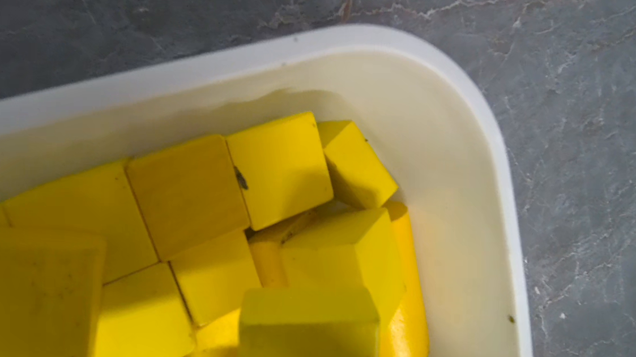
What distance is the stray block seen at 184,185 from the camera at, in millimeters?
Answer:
114mm
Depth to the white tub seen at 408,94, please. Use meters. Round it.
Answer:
0.11m
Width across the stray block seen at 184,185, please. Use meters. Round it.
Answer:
0.03m
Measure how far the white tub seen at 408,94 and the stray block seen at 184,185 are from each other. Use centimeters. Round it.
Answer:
7cm
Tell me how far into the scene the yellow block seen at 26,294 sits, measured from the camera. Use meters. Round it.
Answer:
0.09m
